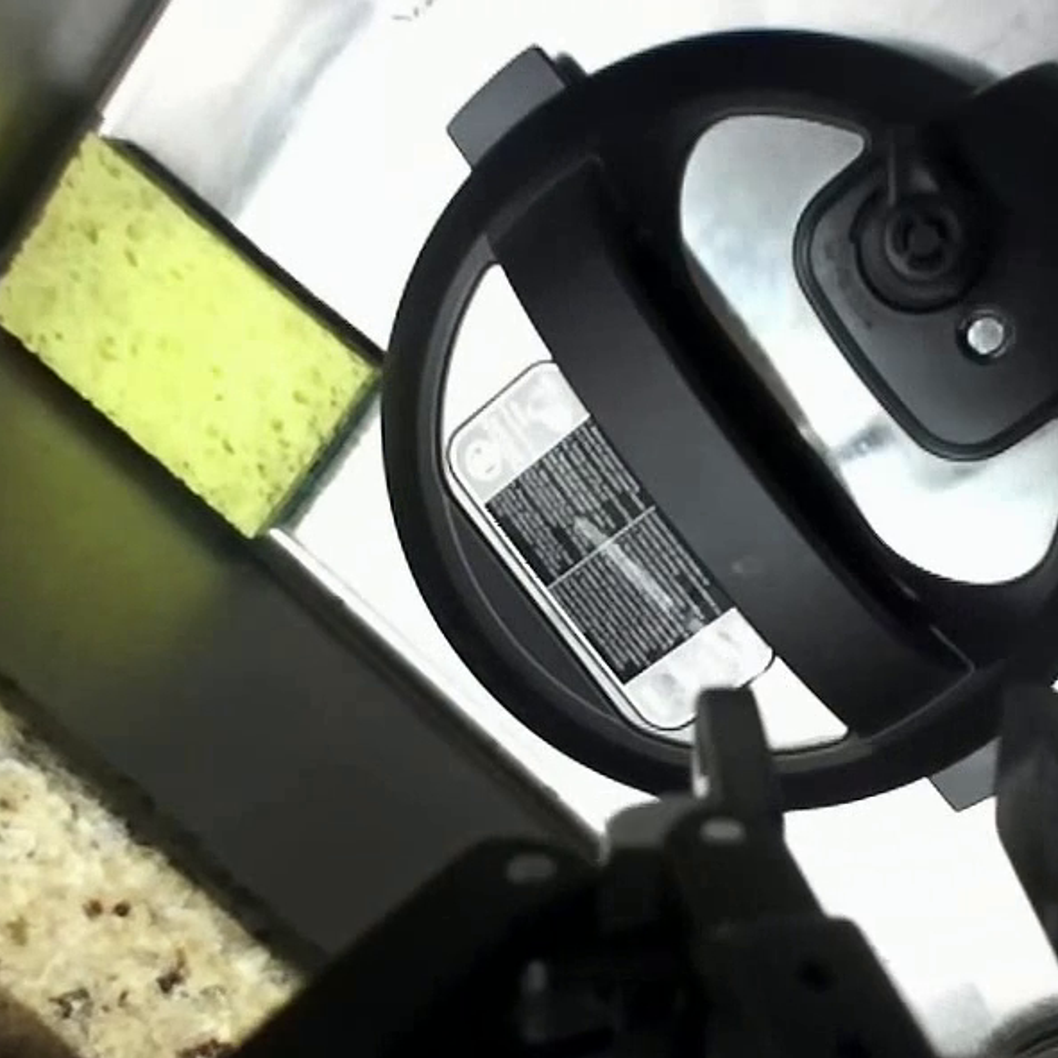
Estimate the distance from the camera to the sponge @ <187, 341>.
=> 16.5 inches.
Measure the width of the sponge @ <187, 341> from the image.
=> 2.8 inches.
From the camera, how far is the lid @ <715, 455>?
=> 12.2 inches.
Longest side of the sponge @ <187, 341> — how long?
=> 4.7 inches.
